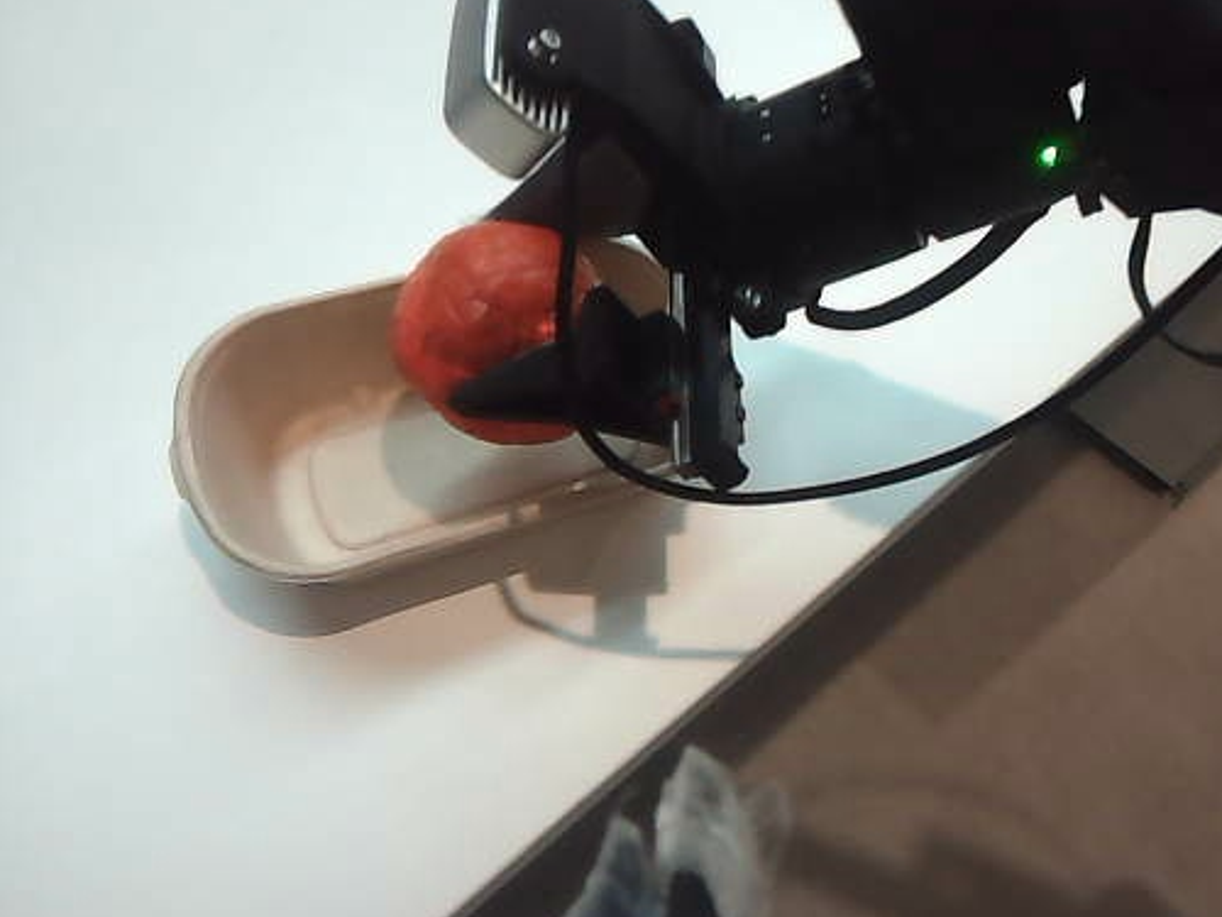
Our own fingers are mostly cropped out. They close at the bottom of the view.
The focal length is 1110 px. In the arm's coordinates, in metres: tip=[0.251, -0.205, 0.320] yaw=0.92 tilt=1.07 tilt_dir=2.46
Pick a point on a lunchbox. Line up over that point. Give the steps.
Lunchbox: at (223, 480)
Spot straight below the gripper: below the picture
Gap right in the picture ≈ -0.162 m
Gap up in the picture ≈ 0.175 m
Picture right, in the arm's axes = (cos(yaw), sin(yaw)) = (cos(0.92), sin(0.92)) = (0.606, 0.796)
Picture up, in the arm's axes = (-sin(yaw), cos(yaw)) = (-0.796, 0.606)
Move = gap right × picture right + gap up × picture up = -0.162 × (0.606, 0.796) + 0.175 × (-0.796, 0.606) = (-0.237, -0.023) m
Target = tip + move = (0.251, -0.205) + (-0.237, -0.023) = (0.014, -0.228) m
Length of the move = √((-0.237)² + (-0.023)²) = 0.238 m
Lined up already (within 0.02 m)? 0.238 ≥ 0.02, so no
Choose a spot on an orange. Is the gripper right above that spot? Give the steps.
Orange: at (482, 321)
Spot straight below the gripper: below the picture
Gap right in the picture ≈ -0.066 m
Gap up in the picture ≈ 0.195 m
Picture right, in the arm's axes = (cos(yaw), sin(yaw)) = (cos(0.92), sin(0.92)) = (0.606, 0.796)
Picture up, in the arm's axes = (-sin(yaw), cos(yaw)) = (-0.796, 0.606)
Move = gap right × picture right + gap up × picture up = -0.066 × (0.606, 0.796) + 0.195 × (-0.796, 0.606) = (-0.195, 0.066) m
Target = tip + move = (0.251, -0.205) + (-0.195, 0.066) = (0.056, -0.139) m
Length of the move = √((-0.195)² + 0.066²) = 0.206 m
Lined up (within 0.02 m)? 0.206 ≥ 0.02, so no
